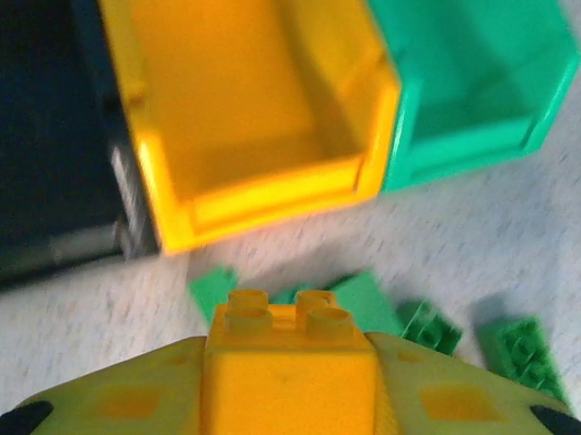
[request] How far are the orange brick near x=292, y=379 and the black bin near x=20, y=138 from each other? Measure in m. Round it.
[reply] 0.22 m
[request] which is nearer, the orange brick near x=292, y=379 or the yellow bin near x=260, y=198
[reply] the orange brick
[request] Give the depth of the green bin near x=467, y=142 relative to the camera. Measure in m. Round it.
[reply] 0.25 m
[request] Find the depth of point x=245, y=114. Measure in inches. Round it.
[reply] 10 in
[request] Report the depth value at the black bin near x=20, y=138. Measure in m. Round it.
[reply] 0.22 m
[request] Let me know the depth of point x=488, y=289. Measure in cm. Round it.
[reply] 28 cm
